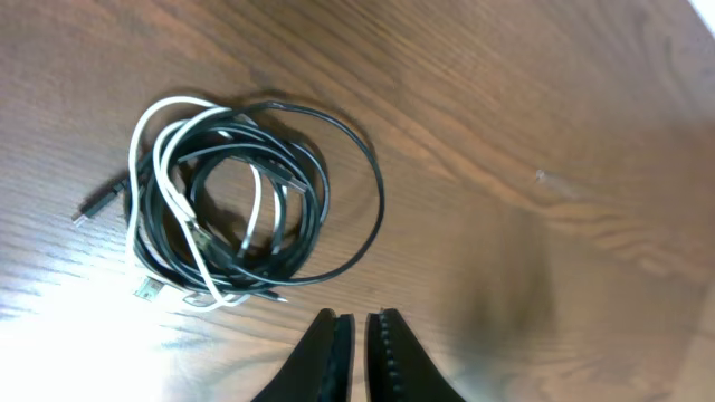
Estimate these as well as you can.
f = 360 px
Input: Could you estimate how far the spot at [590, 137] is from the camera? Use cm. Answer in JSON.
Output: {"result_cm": 42.6}
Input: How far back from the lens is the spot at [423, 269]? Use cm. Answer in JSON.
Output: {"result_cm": 34.4}
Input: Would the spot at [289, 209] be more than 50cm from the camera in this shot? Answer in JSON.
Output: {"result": false}
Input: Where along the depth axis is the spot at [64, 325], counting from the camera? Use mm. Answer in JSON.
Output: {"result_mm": 222}
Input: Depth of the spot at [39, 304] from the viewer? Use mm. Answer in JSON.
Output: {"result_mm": 215}
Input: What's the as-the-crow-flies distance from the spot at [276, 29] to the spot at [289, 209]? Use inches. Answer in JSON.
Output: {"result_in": 5.0}
